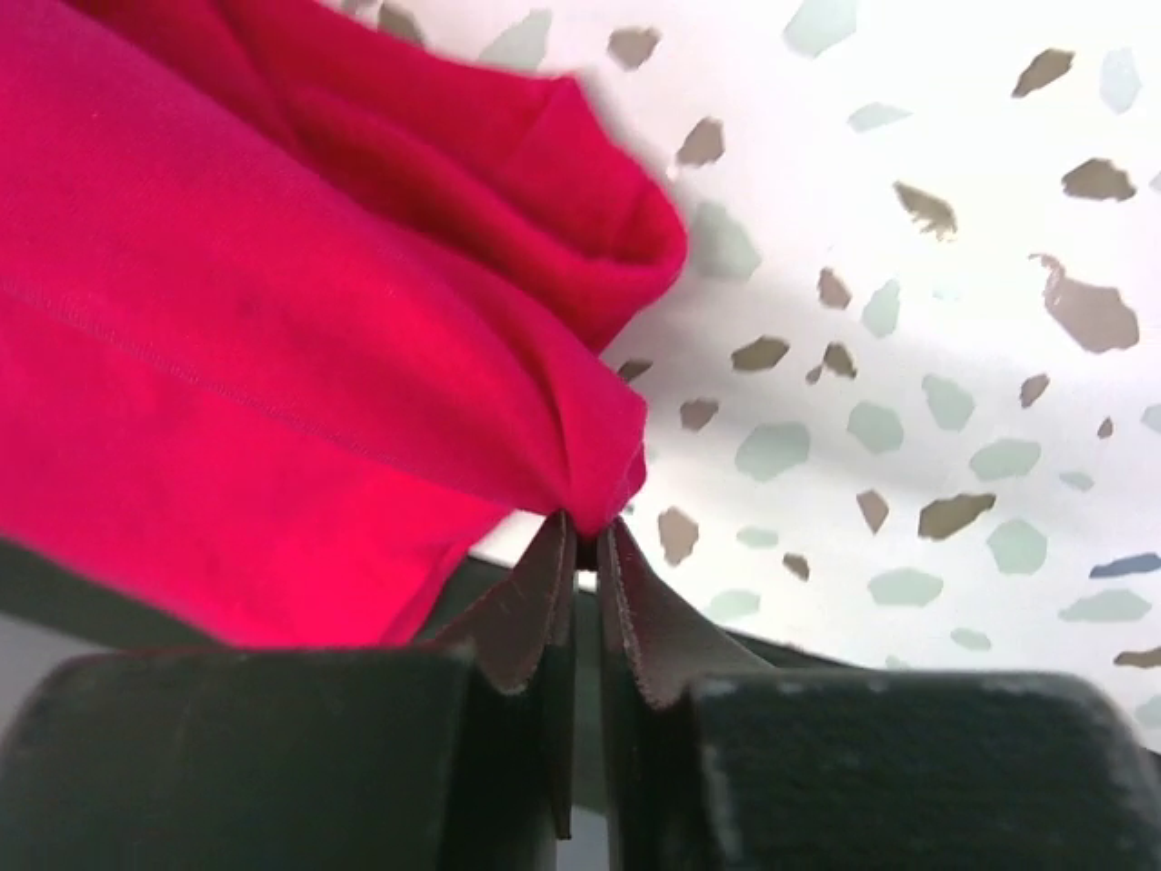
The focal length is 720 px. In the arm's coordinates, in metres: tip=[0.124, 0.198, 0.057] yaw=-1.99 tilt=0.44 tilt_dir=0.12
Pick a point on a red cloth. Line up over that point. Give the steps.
Red cloth: pixel (320, 262)
Spot straight below the gripper: (636, 421)
Error right in the picture ≈ -0.042 m
Error up in the picture ≈ 0.058 m
Picture right, in the arm's axes = (cos(yaw), sin(yaw)) = (cos(-1.99), sin(-1.99)) = (-0.407, -0.913)
Picture up, in the arm's axes = (-sin(yaw), cos(yaw)) = (0.913, -0.407)
Move = error right × picture right + error up × picture up = -0.042 × (-0.407, -0.913) + 0.058 × (0.913, -0.407) = (0.070, 0.015) m
Target = tip + move = (0.124, 0.198) + (0.070, 0.015) = (0.194, 0.213) m
Distance to move = √(0.070² + 0.015²) = 0.072 m
Lined up to begin with (within 0.02 m)? 0.072 ≥ 0.02, so no
